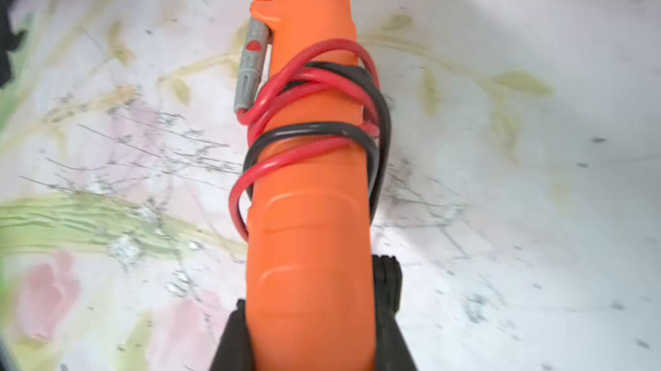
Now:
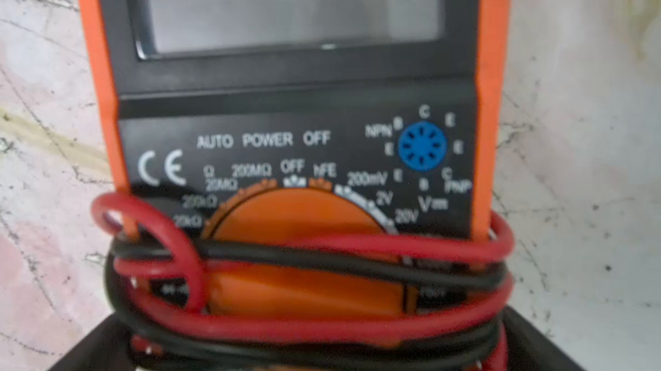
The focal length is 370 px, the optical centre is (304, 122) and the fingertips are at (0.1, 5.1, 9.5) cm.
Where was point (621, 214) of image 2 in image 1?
[533, 251]
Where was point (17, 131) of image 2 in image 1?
[204, 238]
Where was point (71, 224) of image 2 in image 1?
[229, 289]
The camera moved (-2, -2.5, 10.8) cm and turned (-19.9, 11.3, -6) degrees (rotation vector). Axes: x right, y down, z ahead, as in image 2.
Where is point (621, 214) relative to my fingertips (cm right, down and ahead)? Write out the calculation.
In image 1: (533, 251)
Lens distortion: small
Corrected for the turn = (533, 251) rotated by (19.9, -11.3, 6) degrees = (426, 128)
Shift in x = 426 − 621 = -195 px
Pixels from centre = 426 − 304 = 122 px
Depth = (focal length × move right − pixels from centre × move ahead) / shift = (370 × (-2) − 122 × 10.8) / (-195) = (-740 − 1317.6) / (-195) = -2057.6 / (-195) = 10.6 cm
Right of the camera = (x − centre x) × depth / focal length = (621 − 304) × 10.6 / 370 = 9.1 cm
Down from the camera = (y − centre y) × depth / focal length = (214 − 122) × 10.6 / 370 = 2.6 cm
Offset = (right, down, depth) − fingertips = (9.1, 2.6, 10.6) − (0.1, 5.1, 9.5) = (9.0, -2.5, 1.1) cm
If I closed now, would that point be between the fingertips? no
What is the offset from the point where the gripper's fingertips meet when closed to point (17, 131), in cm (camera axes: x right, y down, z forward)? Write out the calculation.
In image 1: (204, 238)
Lens distortion: small
Corrected for the turn = (204, 238) rotated by (19.9, -11.3, 6) degrees = (120, 94)
Shift in x = 120 − 17 = 103 px
Pixels from centre = 120 − 304 = -184 px
Depth = (focal length × move right − pixels from centre × move ahead) / shift = (370 × (-2) − (-184) × 10.8) / 103 = (-740 − (-1987.2)) / 103 = 1247.2 / 103 = 12.1 cm
Right of the camera = (x − centre x) × depth / focal length = (17 − 304) × 12.1 / 370 = -9.4 cm
Down from the camera = (y − centre y) × depth / focal length = (131 − 122) × 12.1 / 370 = 0.3 cm
Offset = (right, down, depth) − fingertips = (-9.4, 0.3, 12.1) − (0.1, 5.1, 9.5) = (-9.5, -4.8, 2.6) cm
If I closed now, would that point be between the fingertips? no
